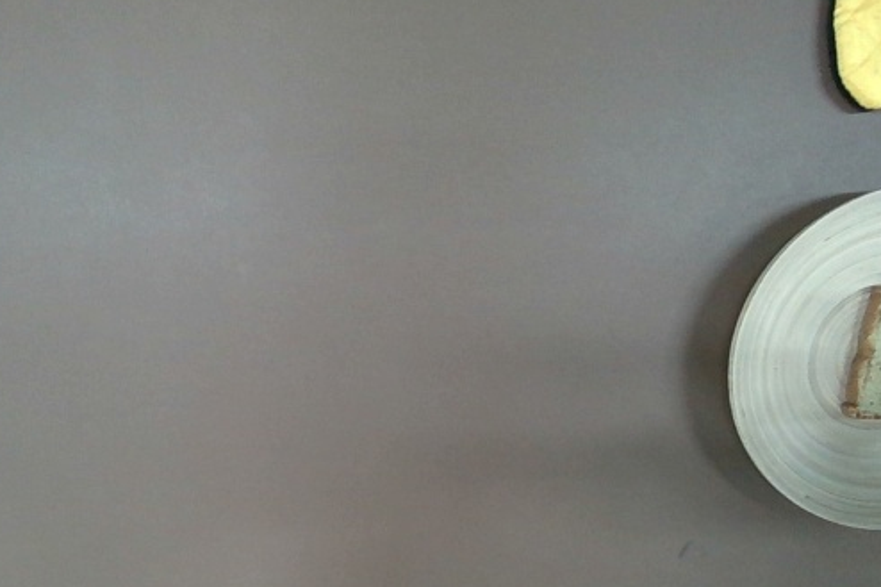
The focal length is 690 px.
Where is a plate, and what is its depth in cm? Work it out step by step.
Position in the image: (846, 466)
Edge pixels: (821, 218), (821, 516)
Span in pixels = 516 − 218 = 298 px
True span ≈ 26.3 cm
Distance = focal length × true span ÷ span in pixels = 690 × 26.3 ÷ 298 = 60.9 cm
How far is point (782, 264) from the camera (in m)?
0.580
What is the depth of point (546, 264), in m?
0.614
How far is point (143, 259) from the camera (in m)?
0.616
